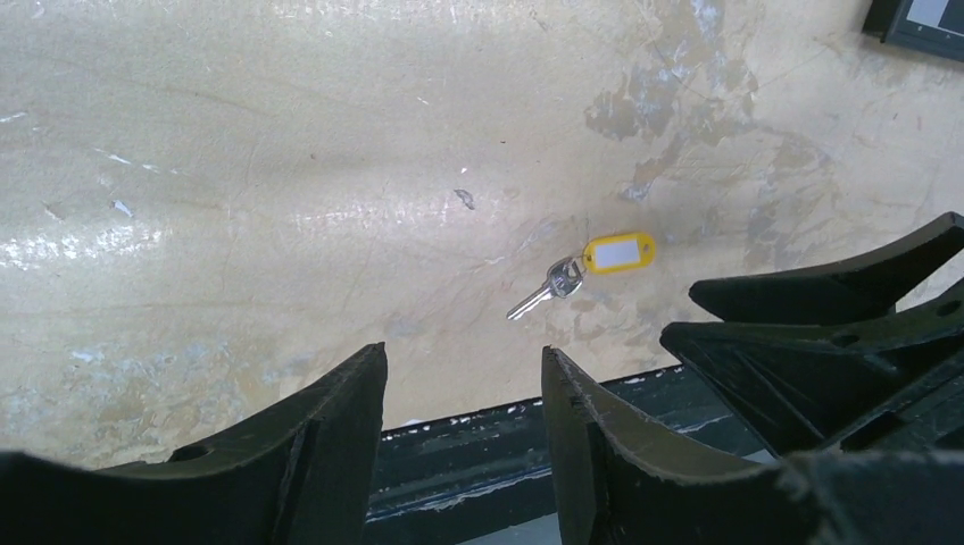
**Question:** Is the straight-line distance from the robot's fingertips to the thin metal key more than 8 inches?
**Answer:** no

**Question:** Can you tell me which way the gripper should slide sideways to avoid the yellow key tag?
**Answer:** left

